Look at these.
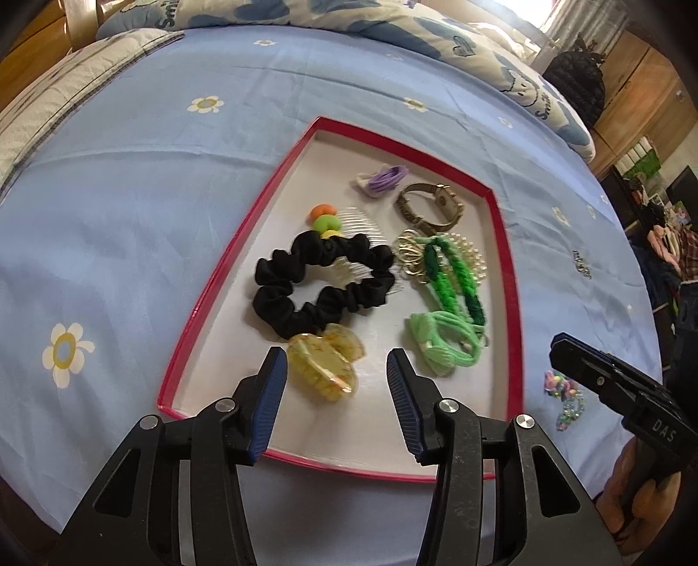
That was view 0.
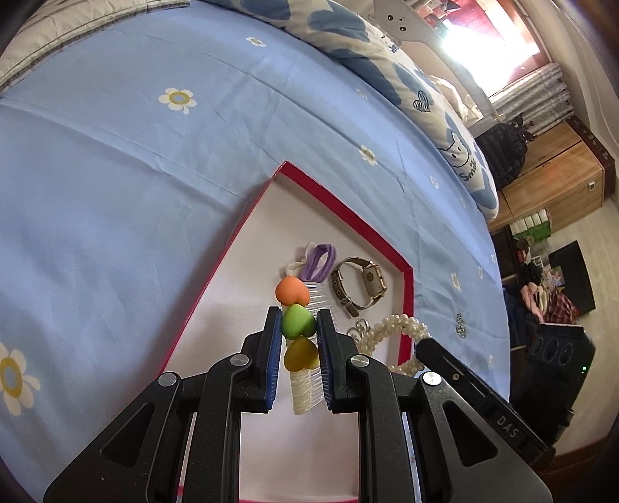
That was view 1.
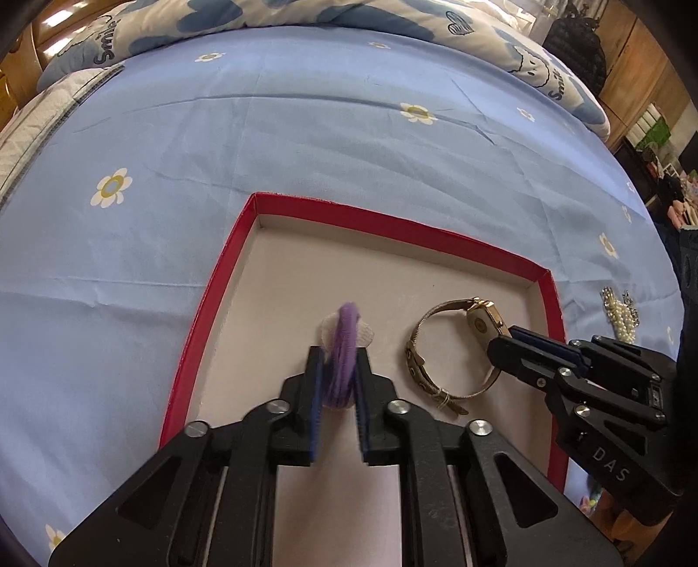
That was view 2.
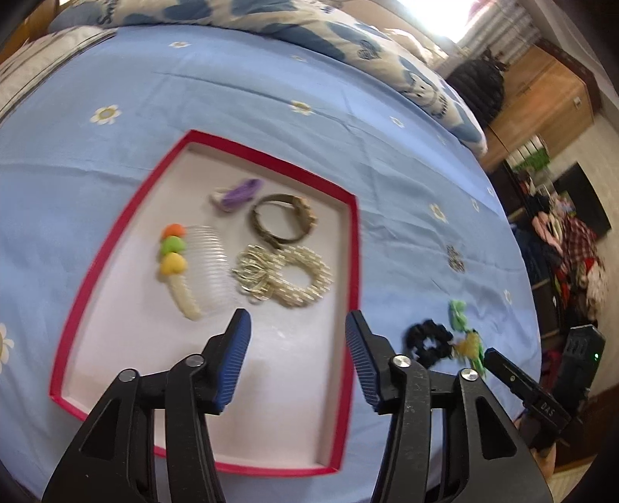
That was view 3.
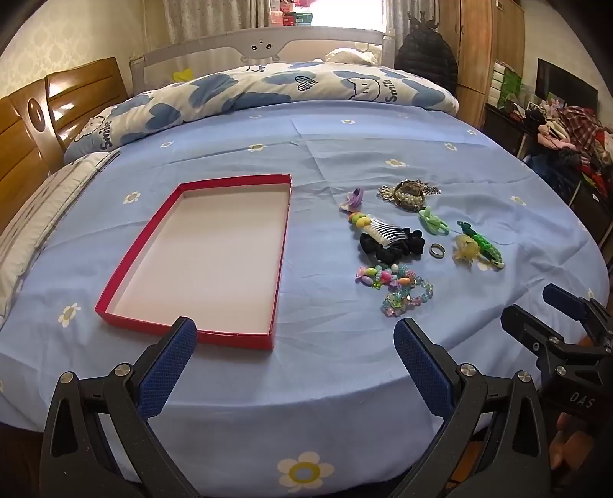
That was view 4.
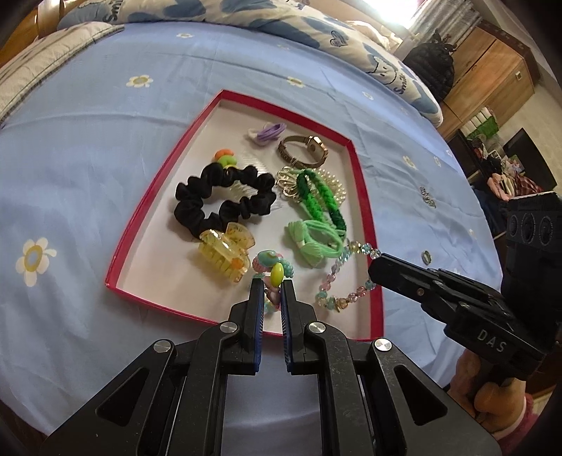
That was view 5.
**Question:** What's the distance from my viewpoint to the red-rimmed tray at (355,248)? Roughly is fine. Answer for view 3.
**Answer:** about 244 millimeters

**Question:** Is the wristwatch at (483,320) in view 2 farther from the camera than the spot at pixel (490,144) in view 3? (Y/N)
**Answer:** N

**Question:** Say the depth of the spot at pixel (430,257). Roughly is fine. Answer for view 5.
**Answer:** about 287 millimeters

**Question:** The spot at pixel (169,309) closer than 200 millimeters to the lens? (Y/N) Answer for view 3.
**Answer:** Y

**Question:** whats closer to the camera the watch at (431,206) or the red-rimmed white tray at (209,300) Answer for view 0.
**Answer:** the red-rimmed white tray

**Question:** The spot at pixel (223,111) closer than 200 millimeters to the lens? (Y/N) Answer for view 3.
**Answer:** N

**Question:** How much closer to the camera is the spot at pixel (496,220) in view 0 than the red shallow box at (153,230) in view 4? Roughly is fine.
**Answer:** 76 millimeters

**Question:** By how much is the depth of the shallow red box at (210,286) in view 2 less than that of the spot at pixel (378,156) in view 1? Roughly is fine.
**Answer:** 297 millimeters

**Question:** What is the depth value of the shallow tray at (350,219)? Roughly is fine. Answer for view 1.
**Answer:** about 265 millimeters

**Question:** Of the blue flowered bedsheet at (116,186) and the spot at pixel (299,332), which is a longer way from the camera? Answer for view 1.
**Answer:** the blue flowered bedsheet at (116,186)

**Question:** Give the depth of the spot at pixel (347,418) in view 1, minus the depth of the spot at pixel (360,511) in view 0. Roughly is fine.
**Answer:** 65 millimeters

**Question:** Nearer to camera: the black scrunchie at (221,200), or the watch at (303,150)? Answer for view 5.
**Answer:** the black scrunchie

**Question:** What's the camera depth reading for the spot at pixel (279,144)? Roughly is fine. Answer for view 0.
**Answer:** about 237 millimeters

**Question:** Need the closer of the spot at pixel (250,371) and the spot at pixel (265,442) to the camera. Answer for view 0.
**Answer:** the spot at pixel (265,442)

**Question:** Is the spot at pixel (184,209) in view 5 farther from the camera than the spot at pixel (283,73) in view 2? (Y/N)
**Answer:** N

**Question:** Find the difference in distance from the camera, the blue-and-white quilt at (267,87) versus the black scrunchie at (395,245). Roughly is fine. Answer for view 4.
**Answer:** about 503 millimeters

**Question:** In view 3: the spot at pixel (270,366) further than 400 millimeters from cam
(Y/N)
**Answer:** N

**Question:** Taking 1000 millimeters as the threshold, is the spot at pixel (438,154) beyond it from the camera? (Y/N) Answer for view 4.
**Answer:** N

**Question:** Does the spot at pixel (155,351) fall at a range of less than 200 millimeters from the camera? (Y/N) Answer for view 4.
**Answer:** Y

